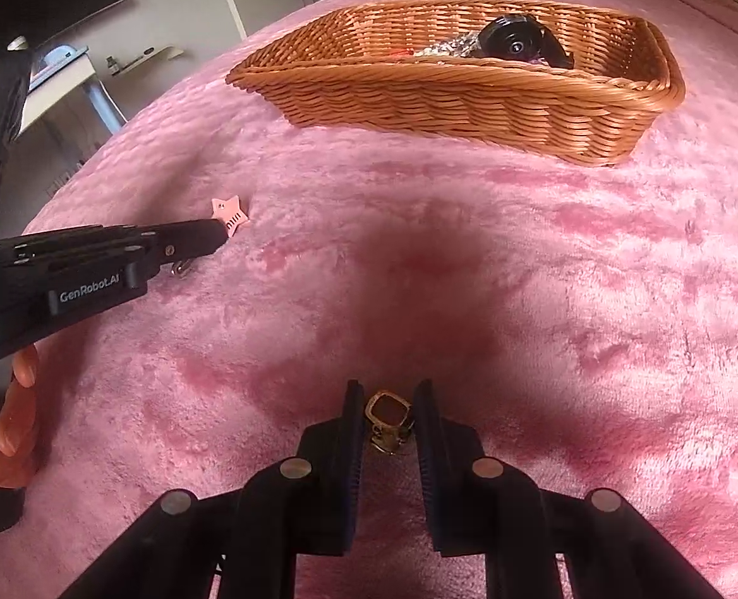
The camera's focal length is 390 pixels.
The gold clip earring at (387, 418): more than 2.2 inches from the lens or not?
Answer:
yes
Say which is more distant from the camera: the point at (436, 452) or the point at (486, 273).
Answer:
the point at (486, 273)
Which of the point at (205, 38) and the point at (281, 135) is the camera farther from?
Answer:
the point at (205, 38)
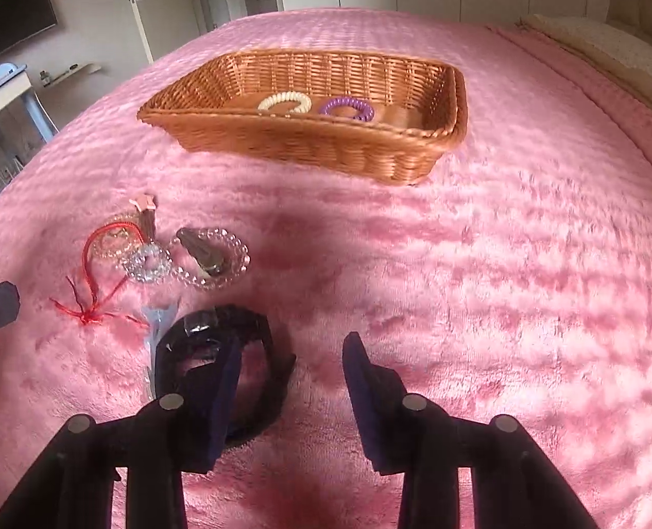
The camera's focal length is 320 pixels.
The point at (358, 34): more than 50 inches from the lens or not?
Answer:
no
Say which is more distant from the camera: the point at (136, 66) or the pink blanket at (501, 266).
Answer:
the point at (136, 66)
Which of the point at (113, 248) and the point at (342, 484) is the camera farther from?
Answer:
the point at (113, 248)
